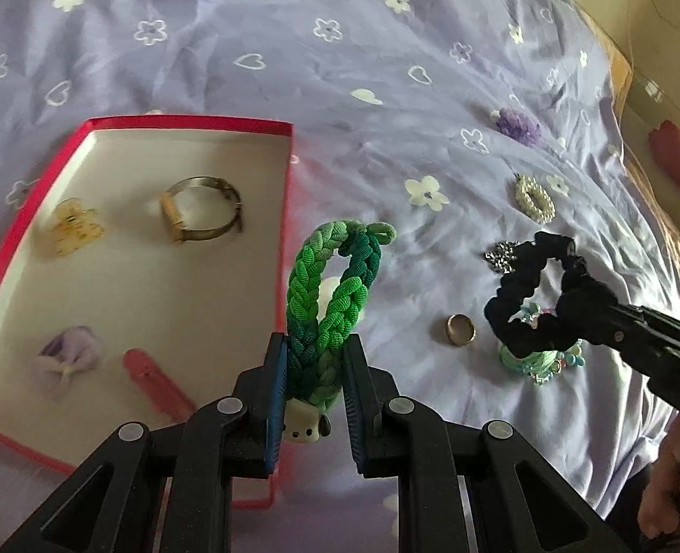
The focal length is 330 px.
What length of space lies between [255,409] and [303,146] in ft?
0.86

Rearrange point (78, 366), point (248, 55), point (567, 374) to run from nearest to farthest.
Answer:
point (78, 366)
point (567, 374)
point (248, 55)

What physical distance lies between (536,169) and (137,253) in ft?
1.53

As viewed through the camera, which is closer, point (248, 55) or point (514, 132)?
point (248, 55)

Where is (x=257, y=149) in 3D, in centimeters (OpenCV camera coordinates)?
(-7.3, -11.4, 27.3)

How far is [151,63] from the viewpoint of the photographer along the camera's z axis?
0.920 feet

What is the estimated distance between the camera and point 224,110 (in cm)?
28.9

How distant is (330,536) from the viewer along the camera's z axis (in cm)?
11.7

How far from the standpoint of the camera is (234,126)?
26.3cm

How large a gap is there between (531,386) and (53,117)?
1.692 ft

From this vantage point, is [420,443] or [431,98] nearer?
[420,443]

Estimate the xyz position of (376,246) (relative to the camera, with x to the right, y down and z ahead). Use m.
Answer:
(0.015, -0.012, 0.131)

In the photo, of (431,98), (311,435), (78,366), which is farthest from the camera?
(431,98)

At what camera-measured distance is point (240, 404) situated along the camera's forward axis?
0.260 ft

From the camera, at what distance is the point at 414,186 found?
0.943 feet

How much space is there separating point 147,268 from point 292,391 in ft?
0.48

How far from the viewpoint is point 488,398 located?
189mm

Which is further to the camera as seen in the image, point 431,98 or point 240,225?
point 431,98

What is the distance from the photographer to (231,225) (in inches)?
8.73

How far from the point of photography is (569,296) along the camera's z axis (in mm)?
138

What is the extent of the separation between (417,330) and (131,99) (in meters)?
0.36

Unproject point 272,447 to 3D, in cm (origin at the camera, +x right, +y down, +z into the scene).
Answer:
(-1.6, 4.3, 7.3)

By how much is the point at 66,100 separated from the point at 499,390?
0.50 metres
